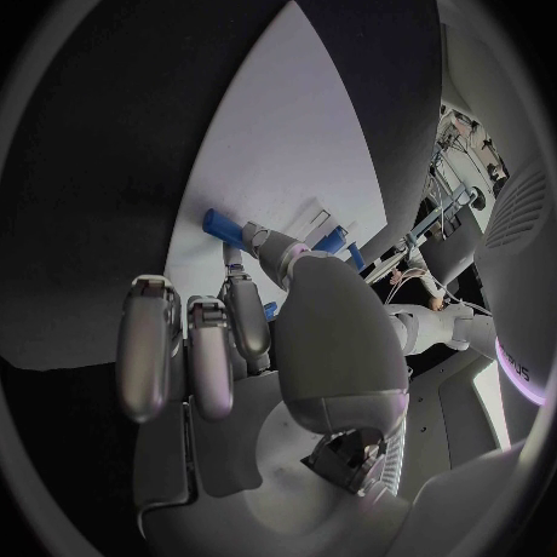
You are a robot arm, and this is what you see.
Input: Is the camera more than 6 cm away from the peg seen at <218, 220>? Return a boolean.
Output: true
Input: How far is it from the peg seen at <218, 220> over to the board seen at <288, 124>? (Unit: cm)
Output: 6.8
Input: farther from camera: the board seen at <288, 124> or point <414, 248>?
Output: point <414, 248>
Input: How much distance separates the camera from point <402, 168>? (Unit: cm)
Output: 17.9
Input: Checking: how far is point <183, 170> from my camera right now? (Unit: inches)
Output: 3.1
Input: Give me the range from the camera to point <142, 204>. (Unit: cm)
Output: 7.7
